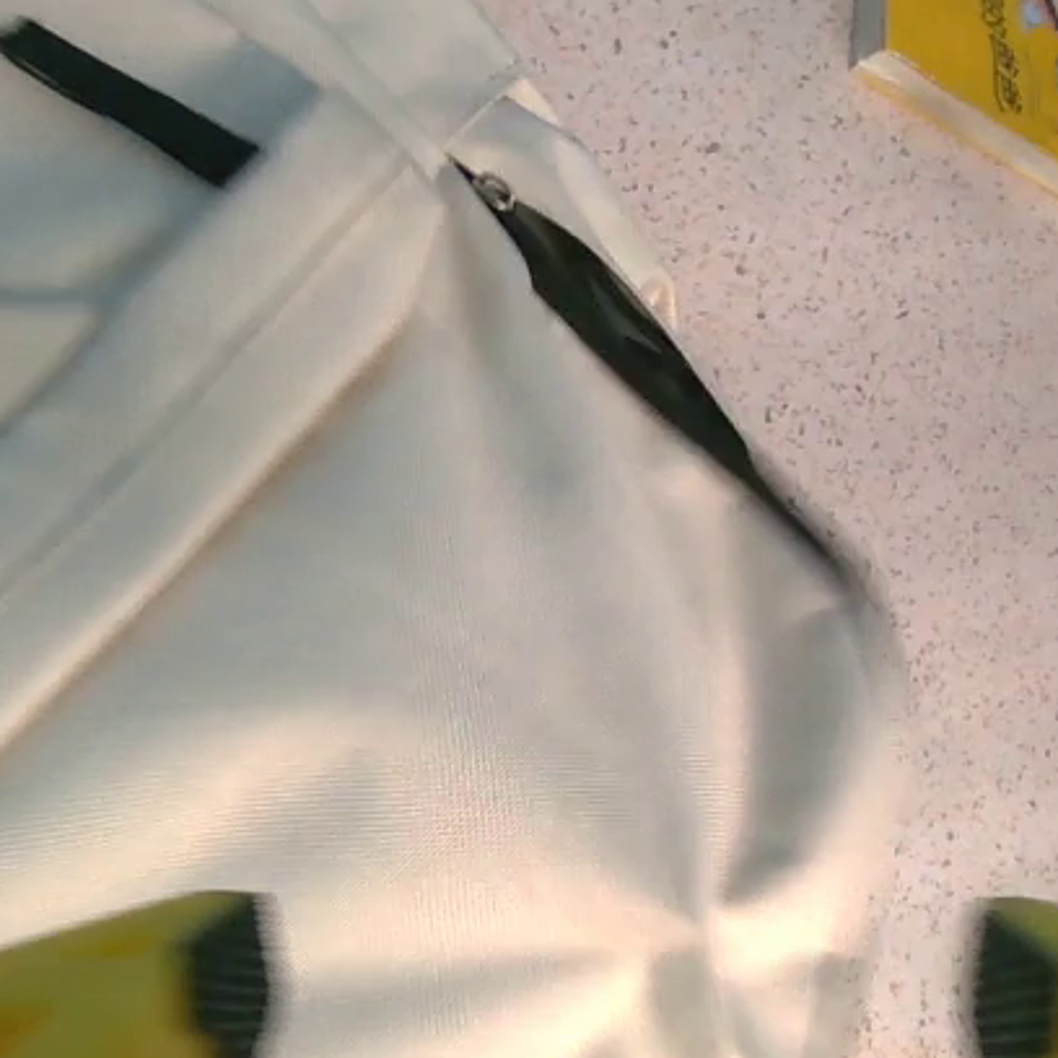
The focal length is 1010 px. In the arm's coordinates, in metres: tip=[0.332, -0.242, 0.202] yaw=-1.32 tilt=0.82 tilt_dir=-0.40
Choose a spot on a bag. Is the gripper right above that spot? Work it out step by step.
Bag: at (291, 532)
Where the gripper would land: (254, 823)
Error right in the picture: about 0.003 m
Error up in the picture: about 0.060 m
Picture right, in the arm's axes = (cos(yaw), sin(yaw)) = (cos(-1.32), sin(-1.32)) = (0.248, -0.969)
Picture up, in the arm's axes = (-sin(yaw), cos(yaw)) = (0.969, 0.248)
Move = error right * picture right + error up * picture up = 0.003 * (0.248, -0.969) + 0.060 * (0.969, 0.248) = (0.059, 0.012) m
Target = tip + move = (0.332, -0.242) + (0.059, 0.012) = (0.391, -0.230) m
Distance to move = sqrt(0.059^2 + 0.012^2) = 0.060 m
Lined up (within 0.02 m)? 0.060 >= 0.02, so no
